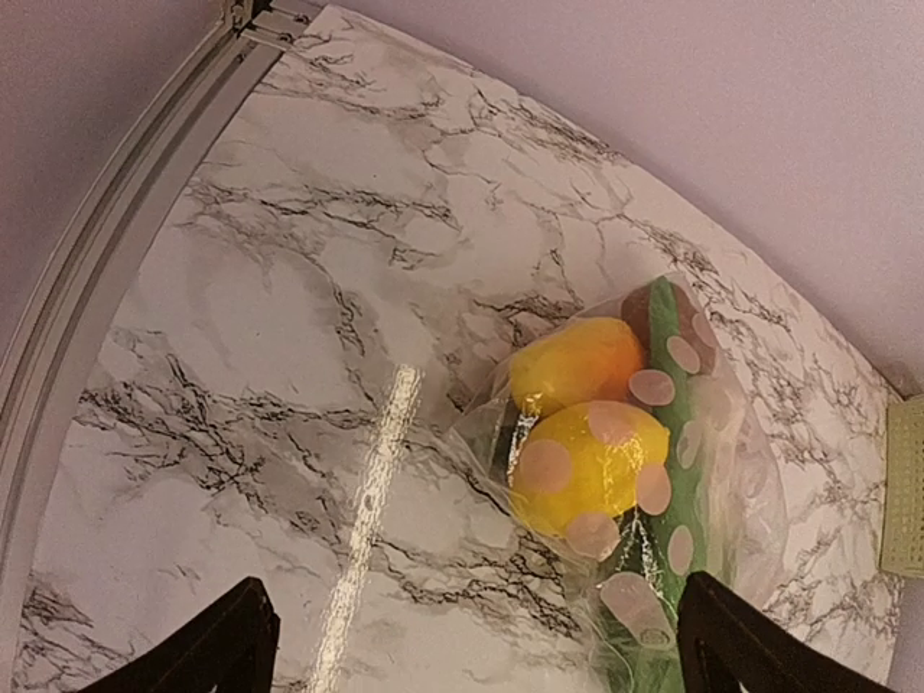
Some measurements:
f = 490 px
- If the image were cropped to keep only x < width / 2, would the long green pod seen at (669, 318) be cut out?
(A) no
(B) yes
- (B) yes
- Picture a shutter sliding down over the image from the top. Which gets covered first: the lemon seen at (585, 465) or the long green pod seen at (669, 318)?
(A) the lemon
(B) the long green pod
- (B) the long green pod
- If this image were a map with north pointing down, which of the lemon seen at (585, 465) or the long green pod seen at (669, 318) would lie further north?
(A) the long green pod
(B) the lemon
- (B) the lemon
